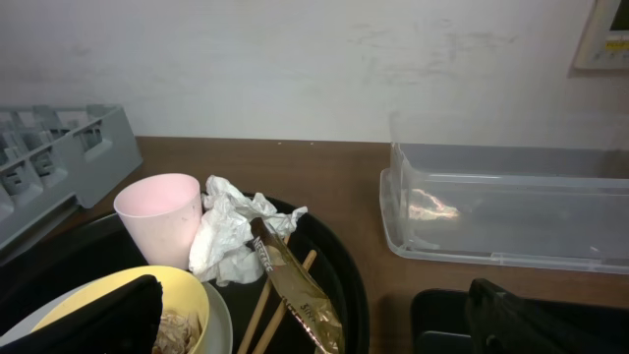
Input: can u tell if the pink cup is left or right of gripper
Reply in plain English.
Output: For alignment with the pink cup, the direction of travel is left.
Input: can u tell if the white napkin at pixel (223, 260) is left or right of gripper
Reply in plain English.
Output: For alignment with the white napkin, the direction of travel is left.
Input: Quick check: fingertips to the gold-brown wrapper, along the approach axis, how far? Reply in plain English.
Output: Along where the gripper points, the separation between its tips and the gold-brown wrapper is 5.1 inches.
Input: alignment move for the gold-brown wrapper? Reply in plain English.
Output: To face the gold-brown wrapper head-on, the hand should translate 0.2 inches left and 5.2 inches down.
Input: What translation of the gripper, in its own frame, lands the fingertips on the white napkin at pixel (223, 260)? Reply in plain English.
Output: The fingertips will meet the white napkin at pixel (223, 260) after a gripper-frame move of 3.5 inches left, 5.3 inches down and 7.0 inches forward.
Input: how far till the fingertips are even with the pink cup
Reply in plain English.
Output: Ignoring sideways offset, the pink cup is ahead of the fingertips along the tool axis by 8.6 inches.
